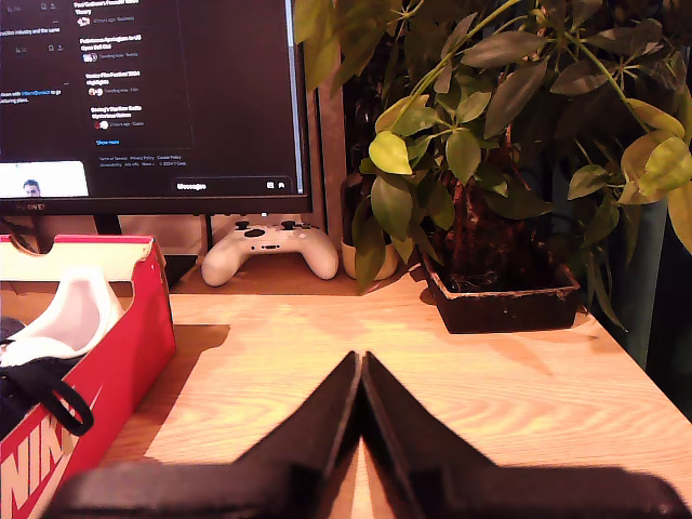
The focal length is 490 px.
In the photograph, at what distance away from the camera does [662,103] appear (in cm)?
34.9

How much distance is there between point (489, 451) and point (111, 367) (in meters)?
0.254

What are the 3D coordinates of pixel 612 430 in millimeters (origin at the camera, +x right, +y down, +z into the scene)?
(174, 115, 331)

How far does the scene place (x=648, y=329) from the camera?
459 millimetres

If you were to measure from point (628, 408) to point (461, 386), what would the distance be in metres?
0.116

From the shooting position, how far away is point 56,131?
1.496 ft

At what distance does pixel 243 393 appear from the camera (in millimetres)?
389

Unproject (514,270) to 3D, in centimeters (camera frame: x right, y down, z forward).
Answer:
(16.7, 1.2, 50.9)

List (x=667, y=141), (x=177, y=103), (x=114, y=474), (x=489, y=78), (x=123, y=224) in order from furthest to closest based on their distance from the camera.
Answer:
(x=123, y=224)
(x=177, y=103)
(x=489, y=78)
(x=667, y=141)
(x=114, y=474)

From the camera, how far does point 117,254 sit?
37.4 cm

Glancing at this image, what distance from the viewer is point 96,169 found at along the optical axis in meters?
0.462

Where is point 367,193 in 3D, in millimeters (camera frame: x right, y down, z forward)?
(15, -70, 515)

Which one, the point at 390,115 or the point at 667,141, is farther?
the point at 390,115

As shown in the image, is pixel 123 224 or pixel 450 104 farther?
pixel 123 224

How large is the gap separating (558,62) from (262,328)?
1.110 ft

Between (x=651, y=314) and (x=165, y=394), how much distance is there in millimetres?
432

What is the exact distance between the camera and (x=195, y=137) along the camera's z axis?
0.441 metres

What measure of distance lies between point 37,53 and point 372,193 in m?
0.322

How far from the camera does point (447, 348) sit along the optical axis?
0.429 meters

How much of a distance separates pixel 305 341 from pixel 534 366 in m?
0.198

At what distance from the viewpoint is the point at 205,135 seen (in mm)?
439

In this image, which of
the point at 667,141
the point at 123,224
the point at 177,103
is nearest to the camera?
the point at 667,141

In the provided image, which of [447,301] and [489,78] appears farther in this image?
[447,301]
